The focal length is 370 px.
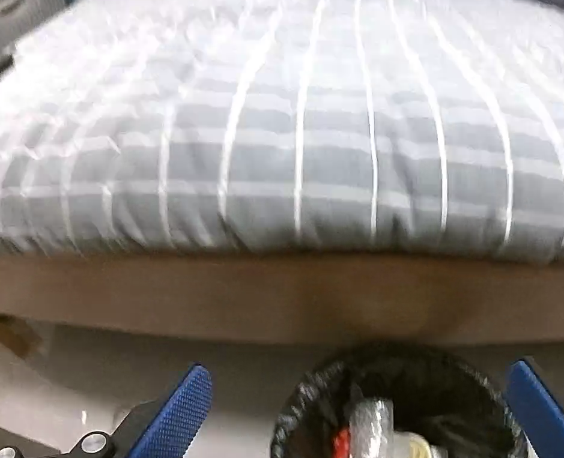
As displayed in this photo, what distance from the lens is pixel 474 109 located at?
0.238 m

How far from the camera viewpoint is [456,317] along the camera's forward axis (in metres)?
0.342

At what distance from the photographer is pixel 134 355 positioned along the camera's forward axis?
70.2 centimetres

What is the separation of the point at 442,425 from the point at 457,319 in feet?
0.596

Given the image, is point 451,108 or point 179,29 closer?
point 451,108

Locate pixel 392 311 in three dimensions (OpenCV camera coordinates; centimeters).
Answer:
(10.7, 8.0, 34.2)

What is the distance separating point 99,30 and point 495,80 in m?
0.585

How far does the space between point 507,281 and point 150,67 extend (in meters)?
0.400

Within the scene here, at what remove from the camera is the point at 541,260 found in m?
0.227

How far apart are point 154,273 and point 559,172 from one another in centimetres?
34.8

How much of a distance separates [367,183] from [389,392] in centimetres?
32.6

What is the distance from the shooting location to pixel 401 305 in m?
0.333

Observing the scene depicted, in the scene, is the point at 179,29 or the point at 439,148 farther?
the point at 179,29

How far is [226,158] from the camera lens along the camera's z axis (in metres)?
0.242

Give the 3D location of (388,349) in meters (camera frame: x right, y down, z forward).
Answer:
(0.121, 0.139, 0.397)

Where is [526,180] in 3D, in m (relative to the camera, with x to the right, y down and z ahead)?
(0.164, -0.037, 0.212)

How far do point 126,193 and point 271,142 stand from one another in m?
0.111

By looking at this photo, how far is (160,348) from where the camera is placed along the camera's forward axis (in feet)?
2.316

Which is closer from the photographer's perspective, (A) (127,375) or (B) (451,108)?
(B) (451,108)

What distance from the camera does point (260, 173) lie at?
0.236 meters

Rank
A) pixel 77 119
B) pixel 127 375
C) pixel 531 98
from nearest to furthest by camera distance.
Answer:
pixel 531 98 → pixel 77 119 → pixel 127 375

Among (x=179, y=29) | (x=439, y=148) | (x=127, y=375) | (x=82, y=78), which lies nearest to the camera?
(x=439, y=148)

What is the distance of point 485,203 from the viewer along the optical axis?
217 mm
